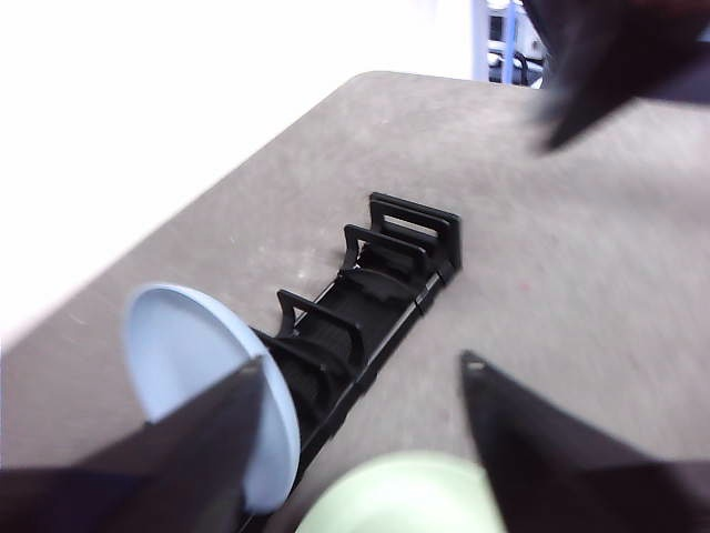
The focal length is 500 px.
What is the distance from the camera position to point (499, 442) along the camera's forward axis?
10.3cm

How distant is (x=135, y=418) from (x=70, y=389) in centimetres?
10.2

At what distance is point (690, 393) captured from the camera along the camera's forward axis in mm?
438

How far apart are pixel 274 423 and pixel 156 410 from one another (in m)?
0.14

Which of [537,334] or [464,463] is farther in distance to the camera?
[537,334]

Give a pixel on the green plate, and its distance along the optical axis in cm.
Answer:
(405, 501), 40.7 cm

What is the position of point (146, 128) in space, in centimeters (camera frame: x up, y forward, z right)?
(19.2, 69.9, -29.9)

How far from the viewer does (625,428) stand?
1.400 feet

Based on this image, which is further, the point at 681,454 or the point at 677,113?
the point at 677,113

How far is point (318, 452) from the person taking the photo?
0.46 meters

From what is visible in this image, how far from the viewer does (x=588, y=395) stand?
451 mm

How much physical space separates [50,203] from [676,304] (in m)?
0.72

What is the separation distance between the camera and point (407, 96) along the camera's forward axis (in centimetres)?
93.0

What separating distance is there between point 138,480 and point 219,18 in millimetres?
792

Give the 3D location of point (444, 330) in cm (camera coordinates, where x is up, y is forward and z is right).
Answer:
(-6.7, 53.1, 8.5)

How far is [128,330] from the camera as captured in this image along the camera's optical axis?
1.438 ft

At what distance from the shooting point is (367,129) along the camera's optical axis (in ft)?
2.83

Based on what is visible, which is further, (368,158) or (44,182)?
(368,158)

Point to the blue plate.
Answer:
(205,383)
